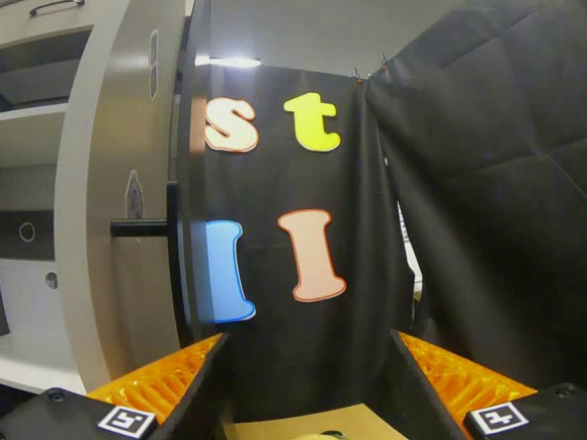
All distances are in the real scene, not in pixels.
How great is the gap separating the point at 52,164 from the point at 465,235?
3.412 feet

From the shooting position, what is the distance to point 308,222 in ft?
3.199

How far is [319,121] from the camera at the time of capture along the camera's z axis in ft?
3.637

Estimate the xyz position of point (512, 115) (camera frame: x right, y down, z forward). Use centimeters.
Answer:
(52.2, -27.3, 60.5)

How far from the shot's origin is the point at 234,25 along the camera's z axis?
5.291 ft

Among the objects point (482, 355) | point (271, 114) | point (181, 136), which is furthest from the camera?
point (271, 114)

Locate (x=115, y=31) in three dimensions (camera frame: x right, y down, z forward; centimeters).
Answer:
(-8.8, -10.1, 11.5)

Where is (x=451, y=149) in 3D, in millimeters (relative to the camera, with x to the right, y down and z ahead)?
(441, -219, 805)

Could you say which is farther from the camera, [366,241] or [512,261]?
[366,241]

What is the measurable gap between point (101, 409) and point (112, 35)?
17.3 cm

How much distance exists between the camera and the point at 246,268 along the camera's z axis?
882 mm

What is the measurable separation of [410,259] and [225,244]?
607mm

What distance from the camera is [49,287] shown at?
534 millimetres

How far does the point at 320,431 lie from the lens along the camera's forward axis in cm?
69.5

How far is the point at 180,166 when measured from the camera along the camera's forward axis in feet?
1.055

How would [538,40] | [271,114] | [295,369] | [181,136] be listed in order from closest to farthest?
1. [181,136]
2. [538,40]
3. [295,369]
4. [271,114]

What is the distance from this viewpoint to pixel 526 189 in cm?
59.3

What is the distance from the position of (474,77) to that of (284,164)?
64.7 centimetres

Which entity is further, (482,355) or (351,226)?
(351,226)

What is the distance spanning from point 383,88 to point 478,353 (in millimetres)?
1063

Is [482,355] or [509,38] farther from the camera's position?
[482,355]

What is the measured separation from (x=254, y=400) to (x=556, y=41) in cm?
131.5

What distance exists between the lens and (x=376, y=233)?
3.375 feet
